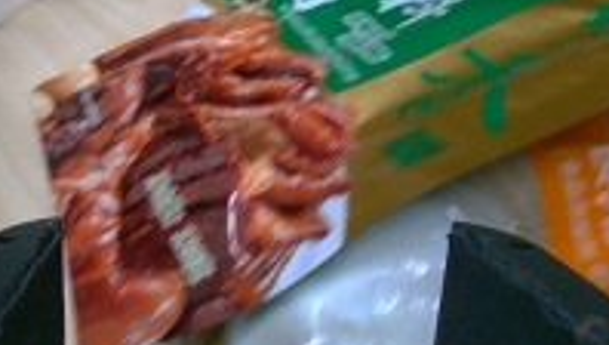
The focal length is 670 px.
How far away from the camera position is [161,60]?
247 mm

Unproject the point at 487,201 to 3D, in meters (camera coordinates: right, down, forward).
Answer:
(0.045, 0.008, 0.179)

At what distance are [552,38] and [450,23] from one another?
0.106 ft

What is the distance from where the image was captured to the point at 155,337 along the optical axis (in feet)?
0.521

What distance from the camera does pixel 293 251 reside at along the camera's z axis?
0.561 feet

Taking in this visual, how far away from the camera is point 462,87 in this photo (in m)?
0.202

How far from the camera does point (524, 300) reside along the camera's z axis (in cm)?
8.3

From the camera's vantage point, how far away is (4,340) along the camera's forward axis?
0.221ft

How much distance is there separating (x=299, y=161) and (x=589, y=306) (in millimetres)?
123

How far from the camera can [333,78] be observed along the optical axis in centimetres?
21.8

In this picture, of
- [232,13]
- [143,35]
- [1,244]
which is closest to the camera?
[1,244]

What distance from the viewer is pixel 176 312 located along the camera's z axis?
165 mm

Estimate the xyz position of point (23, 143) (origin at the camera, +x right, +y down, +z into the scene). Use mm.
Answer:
(-113, -12, 257)

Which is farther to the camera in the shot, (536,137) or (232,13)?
(232,13)

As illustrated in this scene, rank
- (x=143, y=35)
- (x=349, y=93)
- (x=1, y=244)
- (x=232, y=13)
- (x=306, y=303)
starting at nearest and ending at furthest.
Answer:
(x=1, y=244), (x=306, y=303), (x=349, y=93), (x=232, y=13), (x=143, y=35)

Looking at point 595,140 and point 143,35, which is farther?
point 143,35

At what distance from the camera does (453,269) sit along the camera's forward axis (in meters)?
0.099

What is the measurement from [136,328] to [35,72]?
0.160 metres

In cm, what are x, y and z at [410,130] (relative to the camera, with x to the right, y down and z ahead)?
(2.8, -1.1, 19.2)

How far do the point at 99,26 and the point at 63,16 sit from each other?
2.2 centimetres

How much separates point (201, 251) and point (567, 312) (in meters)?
0.116

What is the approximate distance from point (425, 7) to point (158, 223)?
118mm
